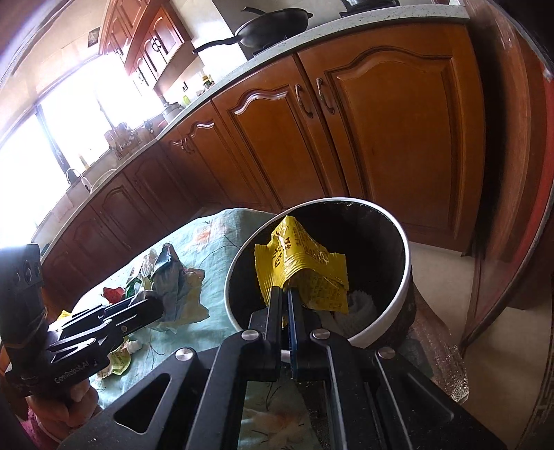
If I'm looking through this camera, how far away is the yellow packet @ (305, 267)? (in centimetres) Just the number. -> 12.0
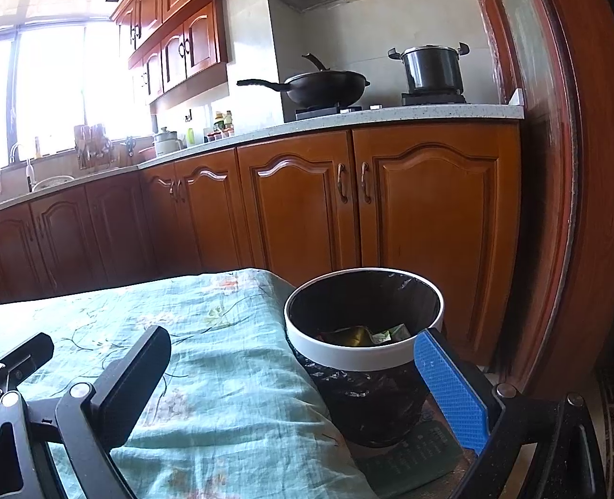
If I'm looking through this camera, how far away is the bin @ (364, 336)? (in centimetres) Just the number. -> 32.4
